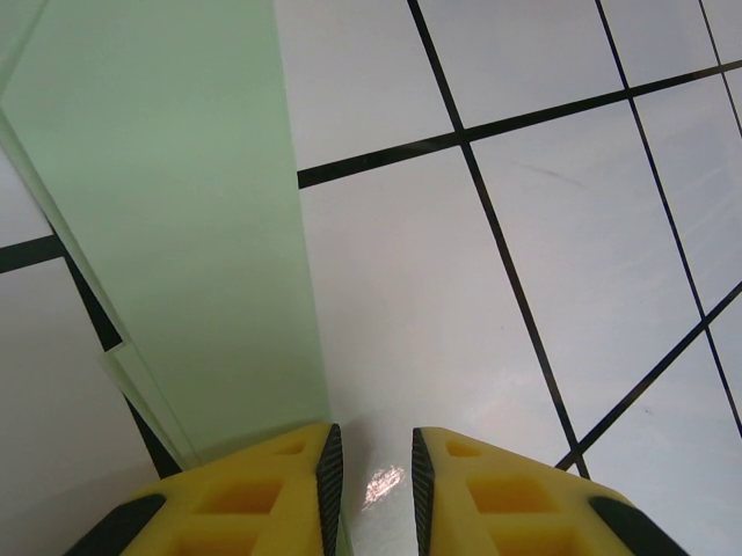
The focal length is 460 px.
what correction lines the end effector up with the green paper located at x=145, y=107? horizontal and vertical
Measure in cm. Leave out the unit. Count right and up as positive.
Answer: [-4.5, 6.3]
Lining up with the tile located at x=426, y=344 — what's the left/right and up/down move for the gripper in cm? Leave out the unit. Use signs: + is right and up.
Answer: [1.3, 0.7]
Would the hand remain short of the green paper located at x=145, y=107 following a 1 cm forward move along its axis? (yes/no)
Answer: yes
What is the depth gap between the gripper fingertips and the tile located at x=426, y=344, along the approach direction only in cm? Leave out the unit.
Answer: 2.7
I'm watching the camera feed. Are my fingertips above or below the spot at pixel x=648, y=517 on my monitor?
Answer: above
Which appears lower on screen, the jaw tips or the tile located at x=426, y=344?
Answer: the jaw tips
